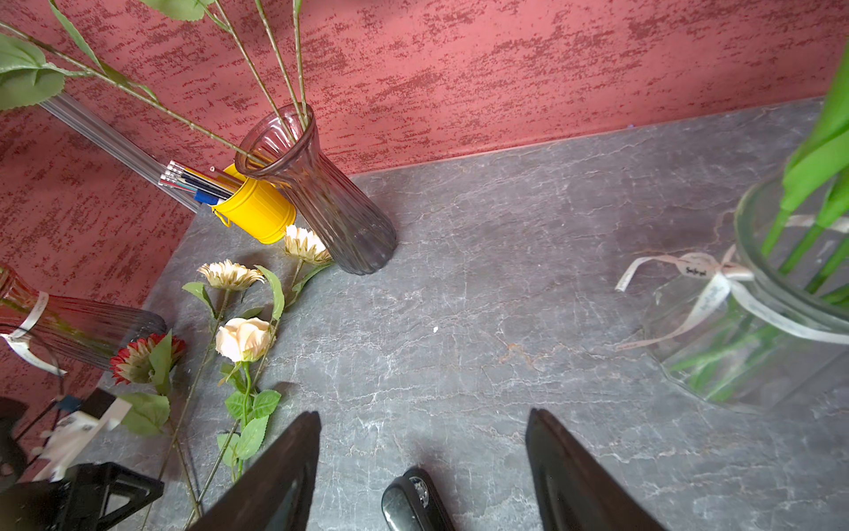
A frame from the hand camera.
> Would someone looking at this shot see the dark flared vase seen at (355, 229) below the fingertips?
No
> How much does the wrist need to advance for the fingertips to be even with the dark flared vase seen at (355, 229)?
30.0 centimetres
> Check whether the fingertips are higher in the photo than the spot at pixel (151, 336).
No
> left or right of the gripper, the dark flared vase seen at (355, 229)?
Left
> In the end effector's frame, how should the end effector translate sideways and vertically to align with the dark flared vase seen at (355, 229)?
8.6 centimetres to the left; 5.2 centimetres down
